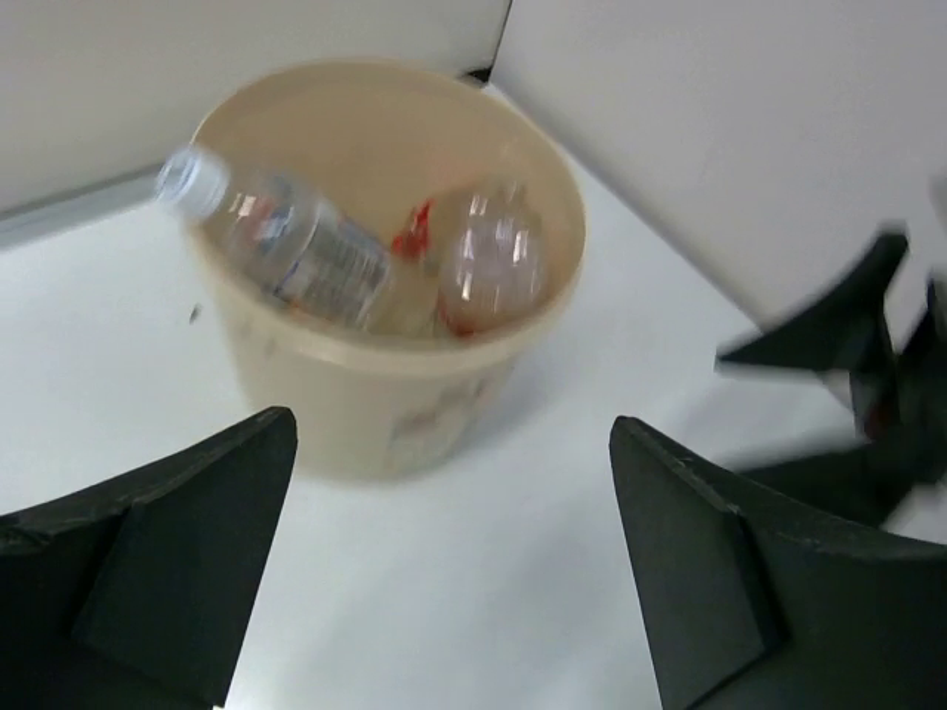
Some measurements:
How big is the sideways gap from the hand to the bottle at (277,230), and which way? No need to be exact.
left: 9 cm
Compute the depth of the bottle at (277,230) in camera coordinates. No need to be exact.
29 cm
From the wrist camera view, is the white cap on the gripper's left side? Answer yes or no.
yes
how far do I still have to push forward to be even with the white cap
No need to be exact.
14 cm
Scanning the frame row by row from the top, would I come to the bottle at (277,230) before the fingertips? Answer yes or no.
yes
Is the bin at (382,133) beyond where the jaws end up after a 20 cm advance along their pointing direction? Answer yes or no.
yes
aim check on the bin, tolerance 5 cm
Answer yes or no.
no
